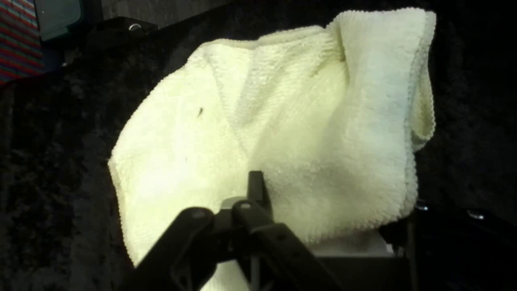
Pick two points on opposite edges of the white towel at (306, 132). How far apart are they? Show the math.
Physical size ≈ 19.4 cm
Endpoints: (111, 173), (432, 107)
Size in the image = √((432 − 111)² + (173 − 107)²) = 328 px
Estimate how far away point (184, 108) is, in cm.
19.7
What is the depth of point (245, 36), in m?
0.213
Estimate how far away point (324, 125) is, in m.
0.142
